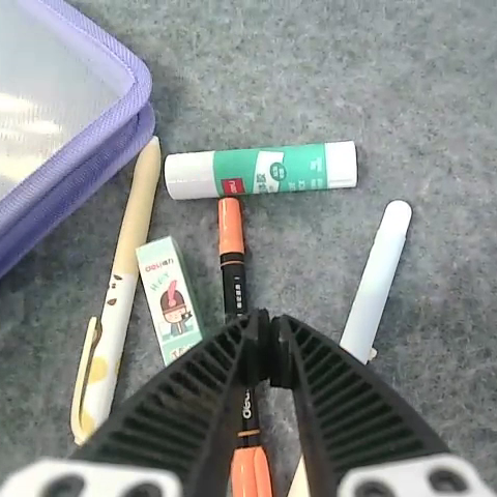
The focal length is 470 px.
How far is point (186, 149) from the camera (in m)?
0.225
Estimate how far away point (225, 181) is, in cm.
19.9
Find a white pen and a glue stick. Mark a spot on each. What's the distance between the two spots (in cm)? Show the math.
White pen: pixel (107, 331), depth: about 18.7 cm
Glue stick: pixel (318, 166), depth: about 19.6 cm
Offset in the image plane: about 10.8 cm
Depth offset = 19.6 - 18.7 = 0.9 cm
Distance = sqrt(offset in the image plane^2 + depth offset^2) = sqrt(10.8^2 + 0.9^2) = 10.8 cm
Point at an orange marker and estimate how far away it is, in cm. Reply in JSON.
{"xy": [250, 468], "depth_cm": 16.5}
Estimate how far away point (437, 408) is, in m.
0.176
